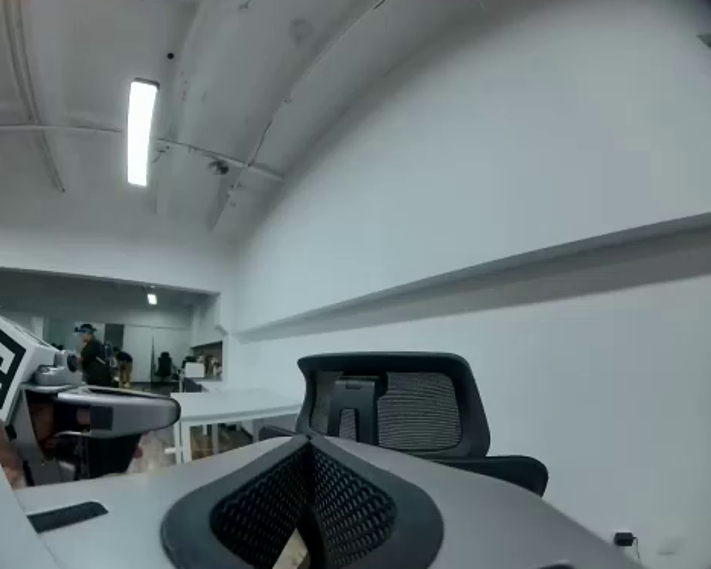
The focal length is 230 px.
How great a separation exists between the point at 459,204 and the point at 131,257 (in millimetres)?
3641

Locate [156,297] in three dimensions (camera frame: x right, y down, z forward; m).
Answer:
(-4.874, 0.149, 4.413)

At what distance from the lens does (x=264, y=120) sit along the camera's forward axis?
1.835 meters

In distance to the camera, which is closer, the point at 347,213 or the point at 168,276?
the point at 347,213

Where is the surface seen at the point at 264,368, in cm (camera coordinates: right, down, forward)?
(-101.8, 94.5, 233.4)

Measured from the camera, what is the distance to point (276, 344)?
86.50 inches

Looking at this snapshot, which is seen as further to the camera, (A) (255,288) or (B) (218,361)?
(B) (218,361)

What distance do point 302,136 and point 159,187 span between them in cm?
195.7

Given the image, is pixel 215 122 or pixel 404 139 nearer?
pixel 404 139

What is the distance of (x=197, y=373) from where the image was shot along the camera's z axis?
2.838 m

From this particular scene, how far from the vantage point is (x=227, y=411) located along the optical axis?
122.7cm

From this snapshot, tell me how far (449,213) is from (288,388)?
1846mm

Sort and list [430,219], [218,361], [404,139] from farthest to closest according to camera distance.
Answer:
[218,361] → [404,139] → [430,219]

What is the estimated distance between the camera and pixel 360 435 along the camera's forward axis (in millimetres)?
248

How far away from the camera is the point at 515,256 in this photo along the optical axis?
31.25 inches

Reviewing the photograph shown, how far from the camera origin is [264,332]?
8.075ft

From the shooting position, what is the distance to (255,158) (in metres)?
2.055

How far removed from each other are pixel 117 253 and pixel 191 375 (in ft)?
6.914

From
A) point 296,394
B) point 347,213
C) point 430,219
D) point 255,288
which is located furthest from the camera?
point 255,288

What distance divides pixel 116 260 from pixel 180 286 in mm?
979

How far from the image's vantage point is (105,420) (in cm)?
10.0

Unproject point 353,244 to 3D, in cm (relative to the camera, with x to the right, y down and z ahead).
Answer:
(-0.6, -24.3, 140.8)

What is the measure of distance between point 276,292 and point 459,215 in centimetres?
164.2
